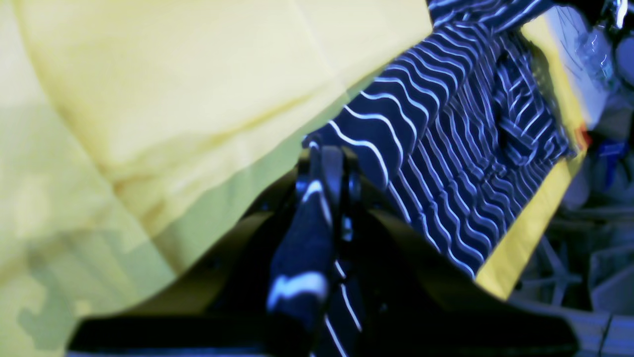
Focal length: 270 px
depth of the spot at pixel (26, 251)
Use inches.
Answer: approx. 6.1 in
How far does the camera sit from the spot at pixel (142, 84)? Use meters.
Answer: approx. 0.191 m
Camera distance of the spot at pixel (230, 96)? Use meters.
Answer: approx. 0.219 m
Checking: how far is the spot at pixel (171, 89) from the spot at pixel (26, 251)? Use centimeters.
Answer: approx. 13.3 cm
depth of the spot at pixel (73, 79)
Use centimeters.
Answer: approx. 17.2 cm
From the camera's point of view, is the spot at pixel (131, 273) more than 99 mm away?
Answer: yes
